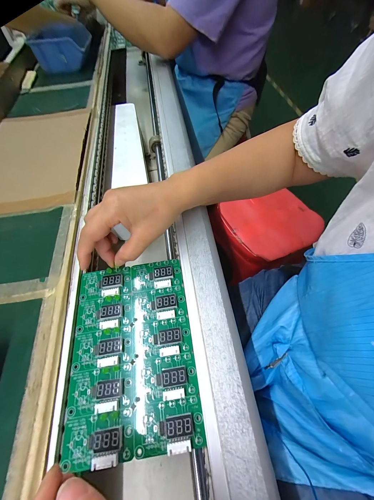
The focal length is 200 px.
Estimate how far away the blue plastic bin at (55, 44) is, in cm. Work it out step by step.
Edges: (26, 42), (91, 42)
Physical size ≈ 17.8 cm
Size in the image = 91 − 26 = 65 px
Depth = focal length × physical size ÷ size in the image = 200 × 17.8 ÷ 65 = 54.8 cm
